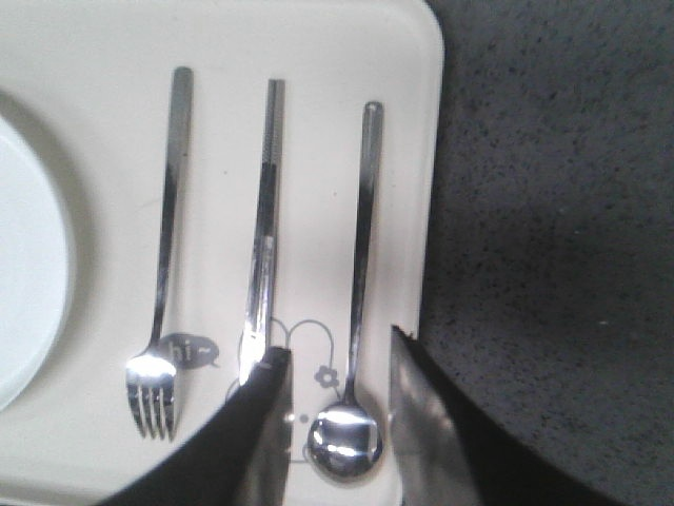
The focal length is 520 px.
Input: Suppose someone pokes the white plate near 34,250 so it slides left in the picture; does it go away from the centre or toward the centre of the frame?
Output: away from the centre
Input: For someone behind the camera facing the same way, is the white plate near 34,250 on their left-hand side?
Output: yes
